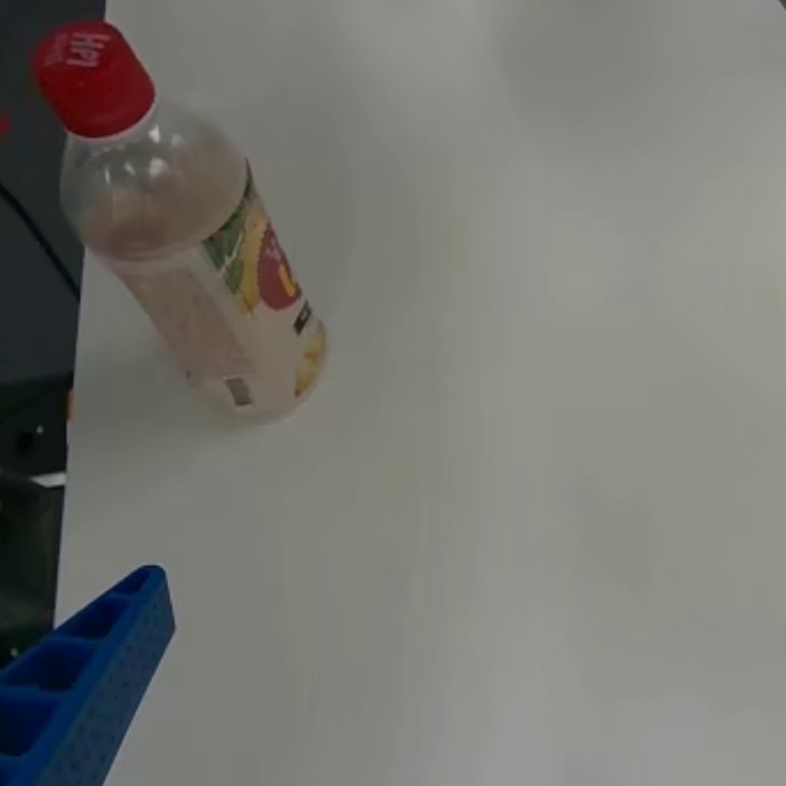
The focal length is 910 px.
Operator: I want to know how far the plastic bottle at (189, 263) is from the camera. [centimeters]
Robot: 33.3 cm
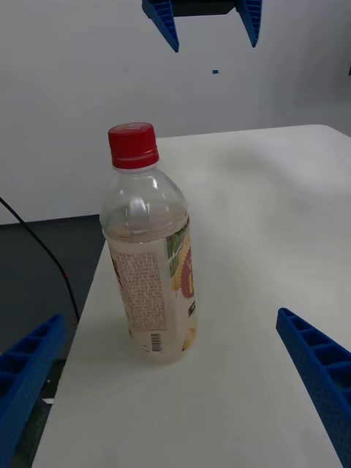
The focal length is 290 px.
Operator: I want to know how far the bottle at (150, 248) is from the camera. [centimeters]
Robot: 20.1 cm
